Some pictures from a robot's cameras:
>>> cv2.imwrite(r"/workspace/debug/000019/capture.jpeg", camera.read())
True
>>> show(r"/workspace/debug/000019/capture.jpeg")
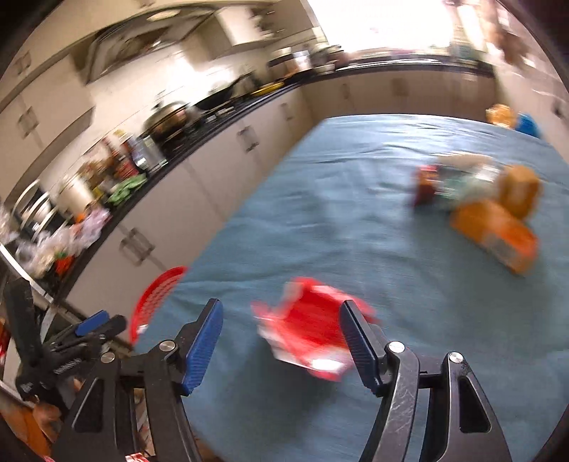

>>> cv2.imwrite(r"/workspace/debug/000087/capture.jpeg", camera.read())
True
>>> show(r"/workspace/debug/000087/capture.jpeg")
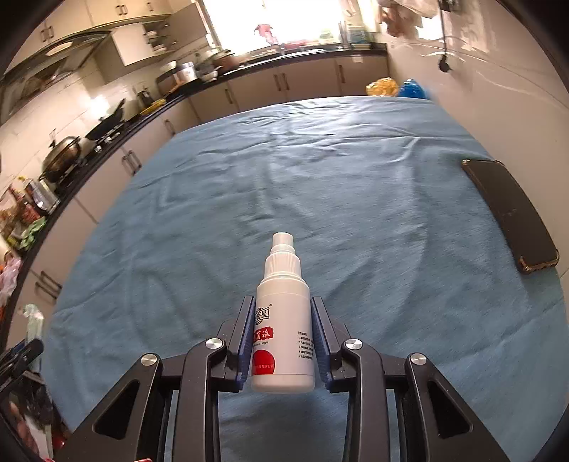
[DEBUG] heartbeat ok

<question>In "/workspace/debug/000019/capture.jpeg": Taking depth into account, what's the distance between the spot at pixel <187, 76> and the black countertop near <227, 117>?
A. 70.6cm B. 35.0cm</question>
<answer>A</answer>
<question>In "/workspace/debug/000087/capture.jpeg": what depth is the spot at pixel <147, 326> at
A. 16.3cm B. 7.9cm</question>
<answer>A</answer>
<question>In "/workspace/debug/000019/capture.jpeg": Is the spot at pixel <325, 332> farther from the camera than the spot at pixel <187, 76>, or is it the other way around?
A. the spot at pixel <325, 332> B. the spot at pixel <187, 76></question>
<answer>B</answer>
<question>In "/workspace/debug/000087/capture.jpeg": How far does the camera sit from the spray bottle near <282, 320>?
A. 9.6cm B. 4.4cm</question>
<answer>A</answer>
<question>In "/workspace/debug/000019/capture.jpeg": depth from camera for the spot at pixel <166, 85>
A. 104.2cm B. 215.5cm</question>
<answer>A</answer>
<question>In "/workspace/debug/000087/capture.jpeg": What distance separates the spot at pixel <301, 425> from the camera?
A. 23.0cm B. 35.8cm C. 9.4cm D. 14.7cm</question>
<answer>C</answer>
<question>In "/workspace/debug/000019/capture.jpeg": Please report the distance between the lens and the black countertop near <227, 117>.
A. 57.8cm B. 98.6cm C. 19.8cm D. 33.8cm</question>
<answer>B</answer>
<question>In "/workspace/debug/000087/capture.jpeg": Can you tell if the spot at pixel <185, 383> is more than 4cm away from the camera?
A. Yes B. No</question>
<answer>A</answer>
